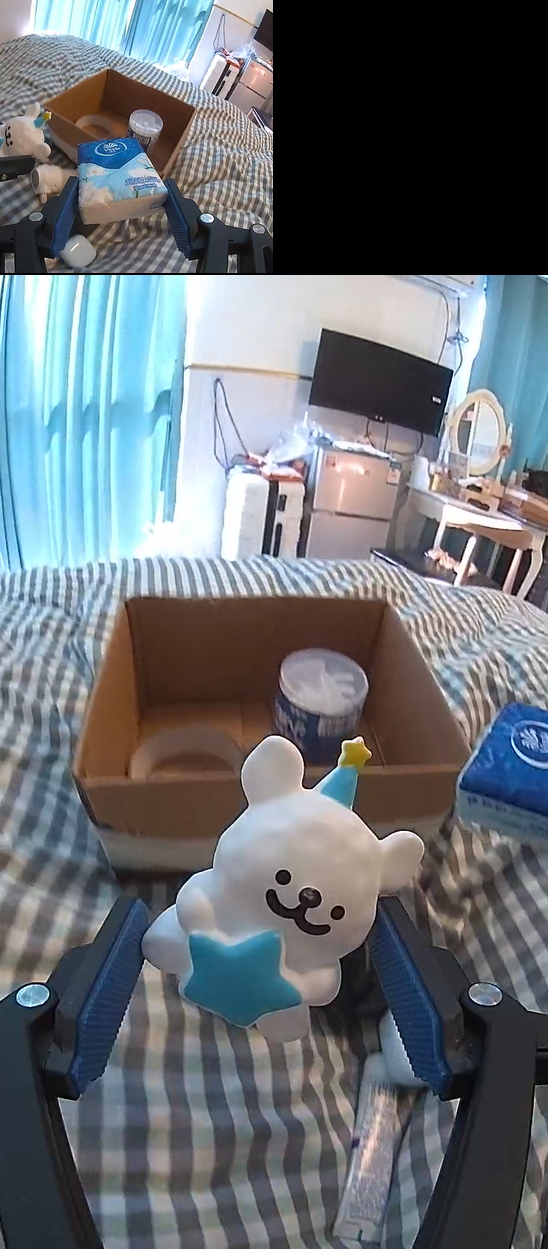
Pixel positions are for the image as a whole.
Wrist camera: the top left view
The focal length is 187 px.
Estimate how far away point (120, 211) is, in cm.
10.3
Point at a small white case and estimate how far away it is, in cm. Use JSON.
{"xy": [78, 250], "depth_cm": 22.1}
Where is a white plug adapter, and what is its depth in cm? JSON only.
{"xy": [49, 176], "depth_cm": 25.8}
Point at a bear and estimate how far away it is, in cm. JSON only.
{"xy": [22, 136], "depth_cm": 14.5}
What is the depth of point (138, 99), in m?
0.411
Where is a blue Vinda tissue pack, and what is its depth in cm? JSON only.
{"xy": [119, 175], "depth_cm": 11.5}
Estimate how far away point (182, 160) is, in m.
0.388
